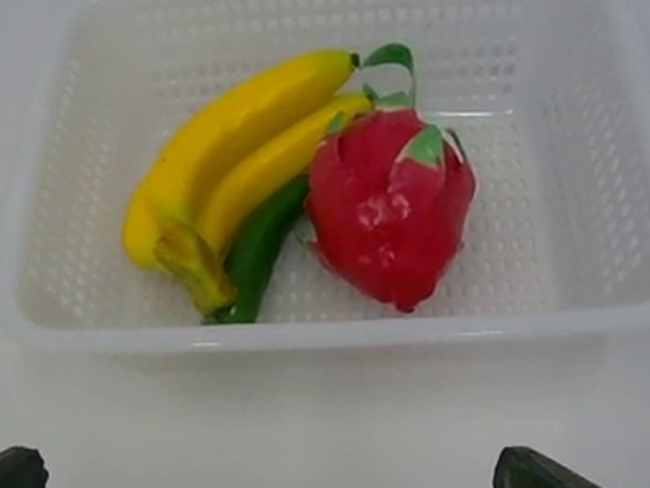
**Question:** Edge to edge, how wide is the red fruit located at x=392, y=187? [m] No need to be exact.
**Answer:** 0.09 m

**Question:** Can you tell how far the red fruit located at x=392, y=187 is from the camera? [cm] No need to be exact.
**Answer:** 40 cm

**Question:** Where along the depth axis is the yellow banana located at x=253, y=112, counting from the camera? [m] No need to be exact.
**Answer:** 0.47 m

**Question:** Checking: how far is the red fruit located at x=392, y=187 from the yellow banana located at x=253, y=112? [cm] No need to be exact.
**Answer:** 12 cm

